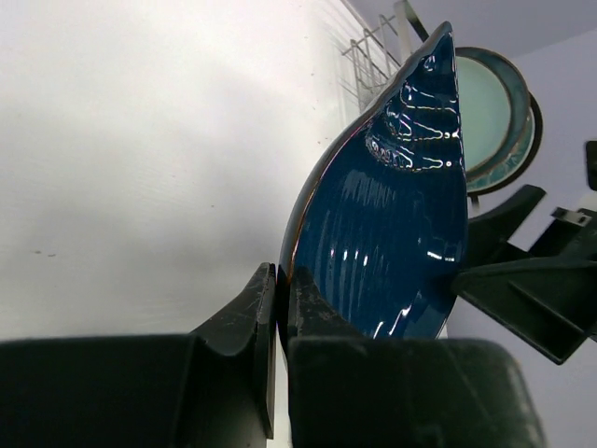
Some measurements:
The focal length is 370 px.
- Depth order question: does the dish rack at (370,49) come after the navy plate at (392,234) going away from the camera? (yes/no)
- Yes
- how far behind the point at (128,214), depth-wise, is the point at (271,21)? Answer in centimetres. Answer in a sentence.
- Along the optical axis, the point at (271,21) lies beyond the point at (128,214) by 17.9cm.
- The point at (527,35) vs the point at (19,424): how much deeper into the scene is the first? Answer in centimetres. Answer in a sentence.
- The extra depth of the point at (527,35) over the point at (19,424) is 70.9cm.
